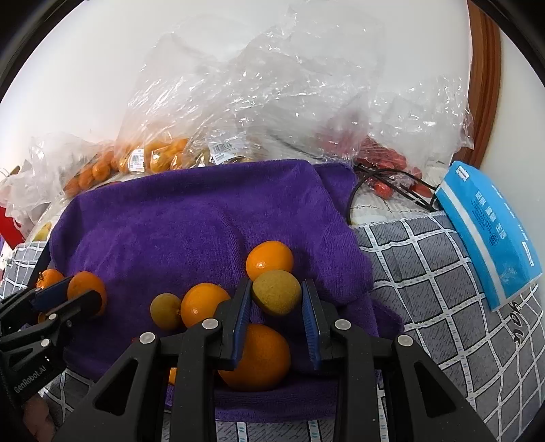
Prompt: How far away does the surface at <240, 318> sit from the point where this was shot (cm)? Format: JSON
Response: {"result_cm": 8.2}

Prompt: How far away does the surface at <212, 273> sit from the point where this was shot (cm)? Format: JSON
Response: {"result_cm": 15.5}

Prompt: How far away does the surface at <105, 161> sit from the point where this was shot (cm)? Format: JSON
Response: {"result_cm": 29.0}

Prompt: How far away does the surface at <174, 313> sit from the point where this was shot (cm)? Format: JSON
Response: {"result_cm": 11.6}

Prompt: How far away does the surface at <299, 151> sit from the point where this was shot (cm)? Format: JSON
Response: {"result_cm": 24.0}

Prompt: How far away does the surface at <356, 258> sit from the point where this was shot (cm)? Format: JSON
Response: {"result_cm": 11.2}

